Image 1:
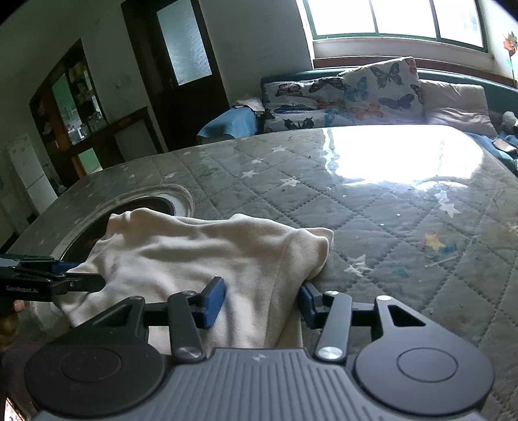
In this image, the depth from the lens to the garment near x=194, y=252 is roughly 16.8 cm.
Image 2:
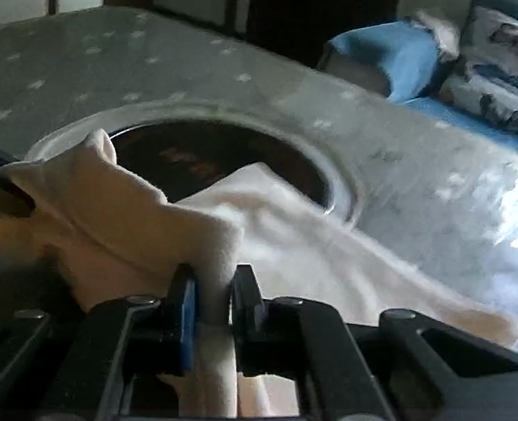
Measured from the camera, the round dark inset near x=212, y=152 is 52.3 cm away.
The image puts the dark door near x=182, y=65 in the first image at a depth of 210.2 cm.
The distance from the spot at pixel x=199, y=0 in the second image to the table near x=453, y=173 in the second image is 260.4 cm.
